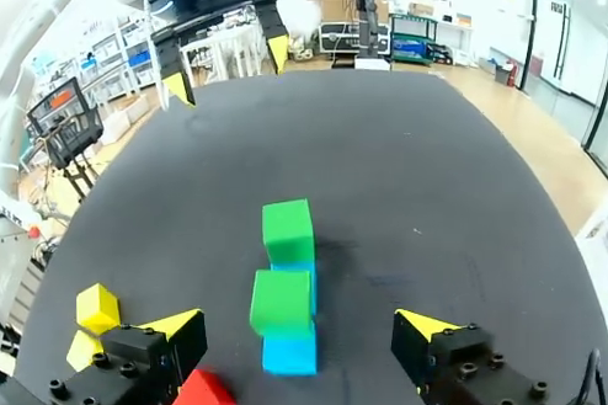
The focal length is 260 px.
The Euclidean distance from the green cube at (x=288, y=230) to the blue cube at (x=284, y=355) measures 7.3 cm.
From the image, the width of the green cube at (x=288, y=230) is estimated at 2.8 cm.
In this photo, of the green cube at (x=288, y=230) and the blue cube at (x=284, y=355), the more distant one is the green cube.
